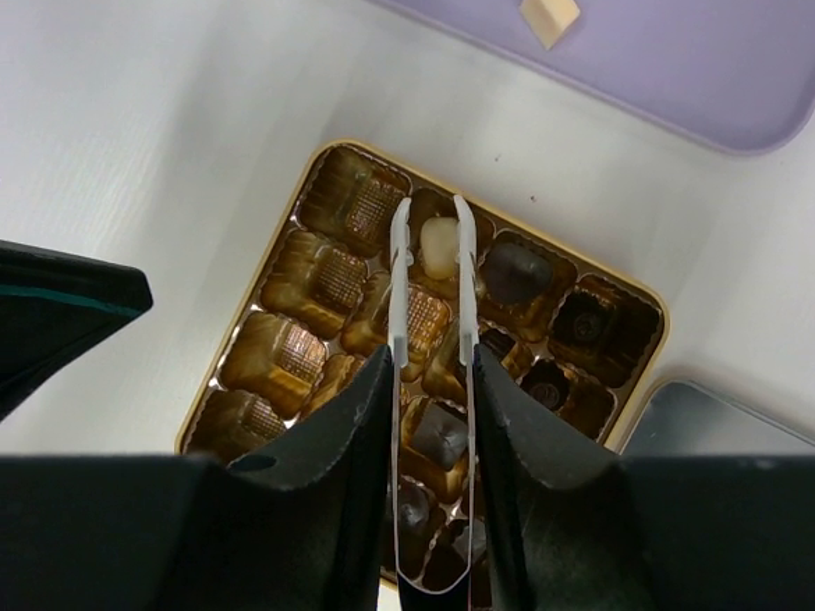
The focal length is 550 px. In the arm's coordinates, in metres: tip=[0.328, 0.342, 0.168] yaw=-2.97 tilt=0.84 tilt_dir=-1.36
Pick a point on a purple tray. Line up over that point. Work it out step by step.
Purple tray: at (712, 39)
Spot straight below the gripper: (445, 313)
Error right in the picture ≈ 0.142 m
Error up in the picture ≈ 0.145 m
Picture right, in the arm's axes = (cos(yaw), sin(yaw)) = (cos(-2.97), sin(-2.97)) = (-0.985, -0.171)
Picture up, in the arm's axes = (-sin(yaw), cos(yaw)) = (0.171, -0.985)
Move = error right × picture right + error up × picture up = 0.142 × (-0.985, -0.171) + 0.145 × (0.171, -0.985) = (-0.115, -0.167) m
Target = tip + move = (0.328, 0.342) + (-0.115, -0.167) = (0.213, 0.175) m
Distance to move = √((-0.115)² + (-0.167)²) = 0.203 m
Already lined up (within 0.02 m)? 0.203 ≥ 0.02, so no
